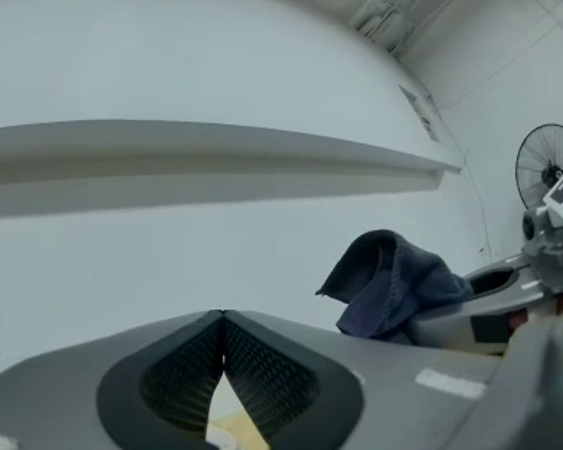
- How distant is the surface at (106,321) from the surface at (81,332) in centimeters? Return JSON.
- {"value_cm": 6.5}
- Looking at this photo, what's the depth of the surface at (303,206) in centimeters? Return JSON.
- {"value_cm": 80.5}
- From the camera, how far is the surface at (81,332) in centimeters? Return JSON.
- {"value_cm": 34.1}
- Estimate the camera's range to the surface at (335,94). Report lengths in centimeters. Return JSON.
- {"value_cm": 88.2}
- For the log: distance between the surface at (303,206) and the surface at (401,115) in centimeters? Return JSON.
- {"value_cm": 108.4}
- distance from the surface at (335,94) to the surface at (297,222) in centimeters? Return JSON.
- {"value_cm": 59.8}
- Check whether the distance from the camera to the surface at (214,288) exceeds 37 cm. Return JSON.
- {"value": true}
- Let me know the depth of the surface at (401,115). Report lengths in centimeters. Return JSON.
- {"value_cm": 130.3}
